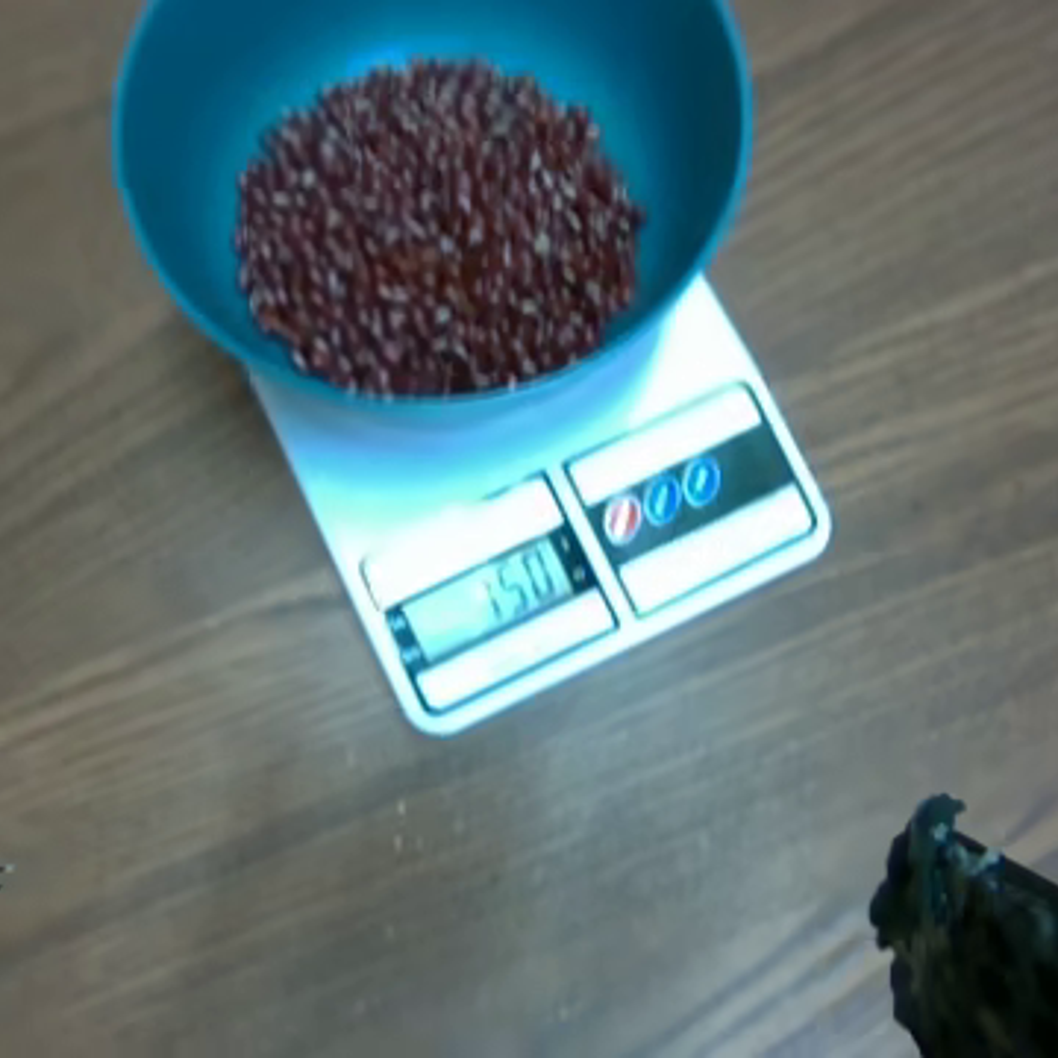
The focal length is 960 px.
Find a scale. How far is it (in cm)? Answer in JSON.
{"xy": [548, 530], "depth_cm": 30.9}
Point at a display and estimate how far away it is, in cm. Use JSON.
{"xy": [515, 586], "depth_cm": 30.8}
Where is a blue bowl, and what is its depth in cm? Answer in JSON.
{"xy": [236, 60], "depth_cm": 29.1}
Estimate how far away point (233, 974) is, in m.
0.303
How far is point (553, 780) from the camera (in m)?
0.311
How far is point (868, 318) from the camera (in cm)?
34.0
